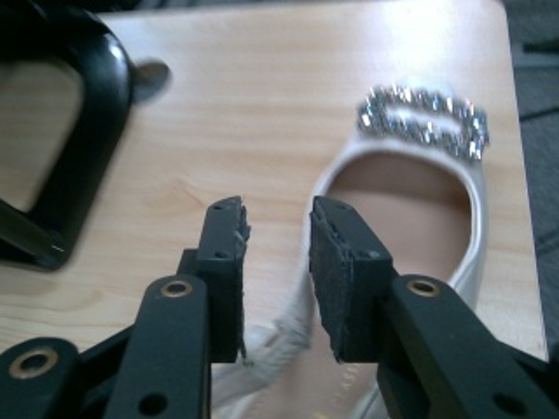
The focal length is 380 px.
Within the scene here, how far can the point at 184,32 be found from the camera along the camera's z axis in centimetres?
30.4

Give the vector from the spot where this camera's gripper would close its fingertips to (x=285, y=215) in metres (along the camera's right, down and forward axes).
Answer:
(0.004, -0.005, 0.097)

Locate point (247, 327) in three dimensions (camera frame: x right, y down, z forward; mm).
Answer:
(-16, 58, 184)

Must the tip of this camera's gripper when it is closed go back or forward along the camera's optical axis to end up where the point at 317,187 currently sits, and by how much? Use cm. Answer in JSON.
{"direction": "forward", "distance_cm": 9.8}

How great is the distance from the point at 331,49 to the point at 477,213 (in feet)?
0.509

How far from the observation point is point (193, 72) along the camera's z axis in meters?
0.277

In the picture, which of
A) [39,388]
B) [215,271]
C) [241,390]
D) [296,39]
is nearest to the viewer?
[39,388]

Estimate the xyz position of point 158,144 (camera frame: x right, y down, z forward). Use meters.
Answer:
(-0.082, -0.044, 0.249)

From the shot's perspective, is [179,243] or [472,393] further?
[179,243]

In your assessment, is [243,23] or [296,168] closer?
[296,168]

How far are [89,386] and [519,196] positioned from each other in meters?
0.206

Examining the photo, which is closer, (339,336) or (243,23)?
(339,336)

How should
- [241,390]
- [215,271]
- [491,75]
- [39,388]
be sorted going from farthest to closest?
[491,75] > [241,390] > [215,271] > [39,388]

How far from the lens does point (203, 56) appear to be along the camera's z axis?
28.4 centimetres

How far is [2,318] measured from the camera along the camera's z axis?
20.5 centimetres

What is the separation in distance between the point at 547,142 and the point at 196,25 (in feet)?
3.068

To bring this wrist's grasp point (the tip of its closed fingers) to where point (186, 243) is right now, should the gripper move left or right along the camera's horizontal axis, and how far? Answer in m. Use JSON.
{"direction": "left", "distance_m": 0.052}

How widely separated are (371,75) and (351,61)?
1.9 cm

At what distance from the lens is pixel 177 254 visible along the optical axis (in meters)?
0.208

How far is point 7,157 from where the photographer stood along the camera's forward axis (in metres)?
0.264

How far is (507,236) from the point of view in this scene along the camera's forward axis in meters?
0.189

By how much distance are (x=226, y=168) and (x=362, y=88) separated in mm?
101

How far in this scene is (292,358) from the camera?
172 millimetres

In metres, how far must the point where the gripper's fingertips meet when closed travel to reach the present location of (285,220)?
0.096

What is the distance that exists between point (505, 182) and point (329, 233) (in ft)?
0.497

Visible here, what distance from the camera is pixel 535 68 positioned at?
1042mm

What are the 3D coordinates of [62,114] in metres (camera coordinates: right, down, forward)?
(-0.167, -0.073, 0.276)
